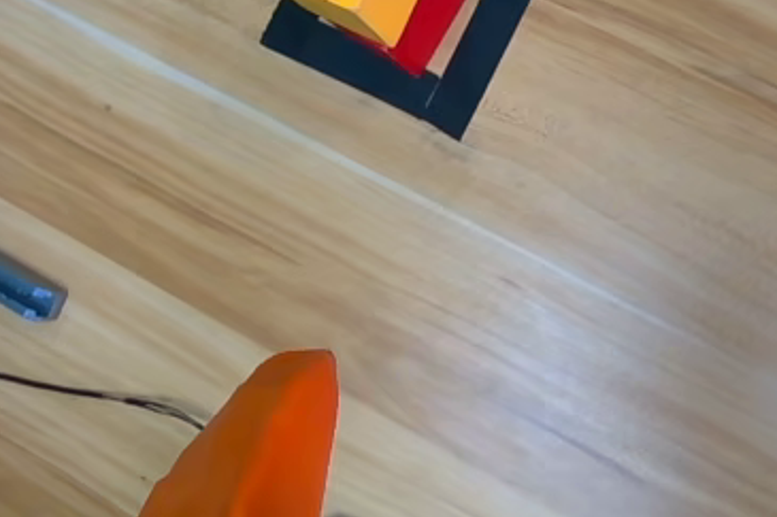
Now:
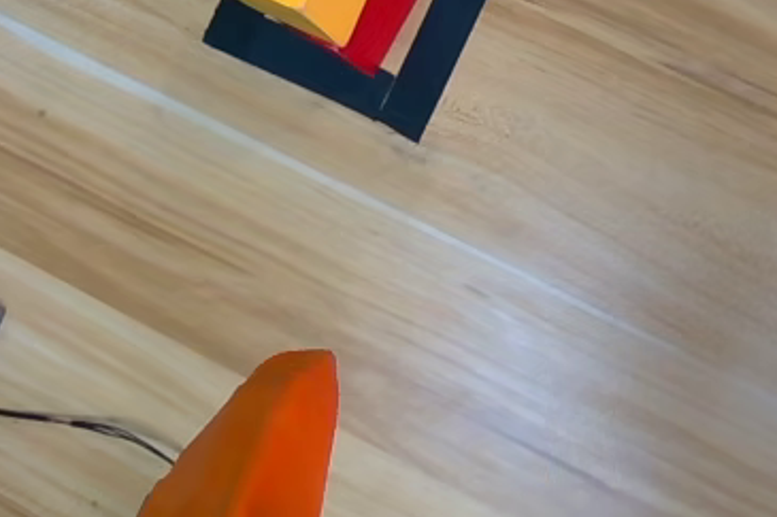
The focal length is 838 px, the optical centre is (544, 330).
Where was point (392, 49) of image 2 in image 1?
[438, 52]
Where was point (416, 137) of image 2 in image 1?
[458, 135]
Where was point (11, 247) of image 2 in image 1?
[75, 234]
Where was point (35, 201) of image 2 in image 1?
[98, 190]
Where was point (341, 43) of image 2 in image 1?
[391, 44]
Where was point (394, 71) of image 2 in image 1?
[439, 72]
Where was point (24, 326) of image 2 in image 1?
[85, 308]
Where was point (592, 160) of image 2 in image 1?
[625, 160]
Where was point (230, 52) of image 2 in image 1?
[285, 52]
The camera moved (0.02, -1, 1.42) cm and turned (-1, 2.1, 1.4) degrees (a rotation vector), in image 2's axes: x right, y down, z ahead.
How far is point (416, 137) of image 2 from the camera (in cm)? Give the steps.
Match in image 1: (458, 135)
Lens distortion: small
Without the rotation = (458, 135) rotated by (1, -2.1, -1.4) degrees = (421, 121)
Parallax in y = 121 - 137 = -16 px
Pixels from centre = 121 - 330 = -209 px
Depth = (focal length * move down - pixels from centre * move ahead) / parallax = (838 * (-1) - (-209) * 1.42) / (-16) = (-838 - (-296.78)) / (-16) = -541.22 / (-16) = 33.8 cm
